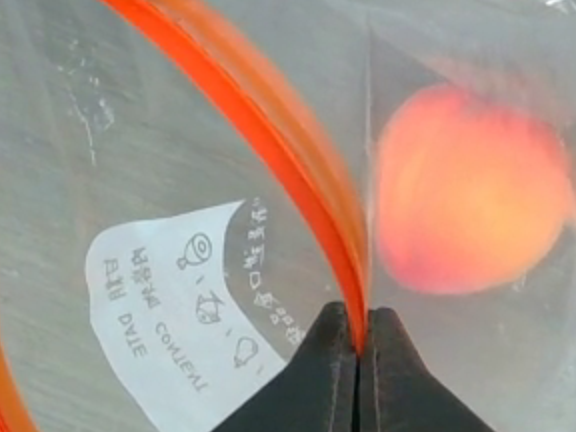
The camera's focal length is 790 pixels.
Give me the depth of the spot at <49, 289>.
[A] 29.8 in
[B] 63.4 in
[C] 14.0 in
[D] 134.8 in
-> C
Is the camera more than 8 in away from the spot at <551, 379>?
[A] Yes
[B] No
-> A
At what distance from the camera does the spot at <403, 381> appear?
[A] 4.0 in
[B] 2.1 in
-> A
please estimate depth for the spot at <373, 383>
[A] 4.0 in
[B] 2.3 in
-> A
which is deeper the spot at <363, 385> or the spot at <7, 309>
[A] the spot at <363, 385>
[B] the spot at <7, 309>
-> B
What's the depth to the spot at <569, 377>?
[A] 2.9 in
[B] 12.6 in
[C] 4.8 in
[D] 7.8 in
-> B
